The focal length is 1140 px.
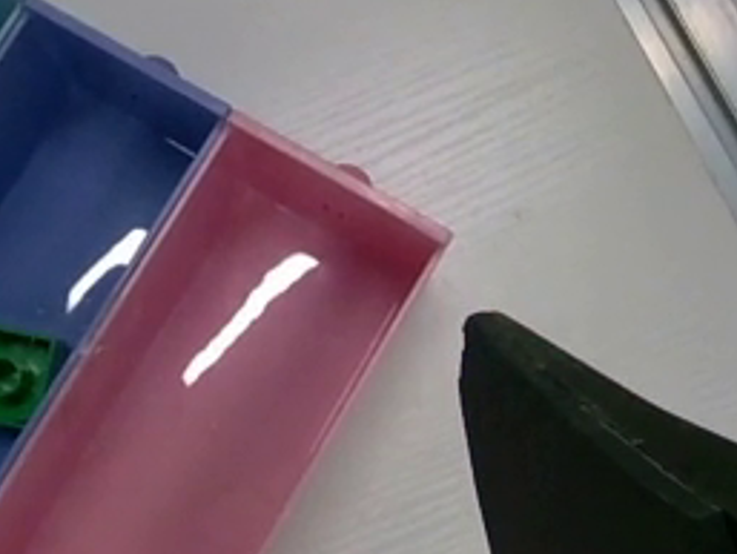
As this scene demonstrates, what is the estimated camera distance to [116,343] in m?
0.34

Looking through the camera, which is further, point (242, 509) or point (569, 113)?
point (569, 113)

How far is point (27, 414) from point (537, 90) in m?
0.21

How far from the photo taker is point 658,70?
0.43 m

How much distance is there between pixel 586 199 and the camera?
40.6 cm

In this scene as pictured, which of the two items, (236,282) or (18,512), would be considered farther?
(236,282)

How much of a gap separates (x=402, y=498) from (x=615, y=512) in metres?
0.29

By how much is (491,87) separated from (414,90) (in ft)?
0.09

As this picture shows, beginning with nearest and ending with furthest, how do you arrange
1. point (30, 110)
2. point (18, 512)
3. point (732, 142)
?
1. point (18, 512)
2. point (30, 110)
3. point (732, 142)

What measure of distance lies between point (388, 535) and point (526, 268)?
10.1 centimetres

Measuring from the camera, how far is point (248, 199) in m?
0.40

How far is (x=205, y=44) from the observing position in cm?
41.0

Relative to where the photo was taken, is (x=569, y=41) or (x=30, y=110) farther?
(x=569, y=41)

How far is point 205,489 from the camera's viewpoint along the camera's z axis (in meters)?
0.38

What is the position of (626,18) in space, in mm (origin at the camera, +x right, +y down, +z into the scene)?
(91, -93, 418)

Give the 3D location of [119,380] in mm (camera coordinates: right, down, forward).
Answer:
(-83, 35, 375)

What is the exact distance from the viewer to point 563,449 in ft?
0.37

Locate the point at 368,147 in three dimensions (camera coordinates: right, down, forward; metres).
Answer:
(-0.001, -0.046, 0.407)

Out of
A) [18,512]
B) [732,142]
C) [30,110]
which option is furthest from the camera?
[732,142]

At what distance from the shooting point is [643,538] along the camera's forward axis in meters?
0.09

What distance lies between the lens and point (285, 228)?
397mm
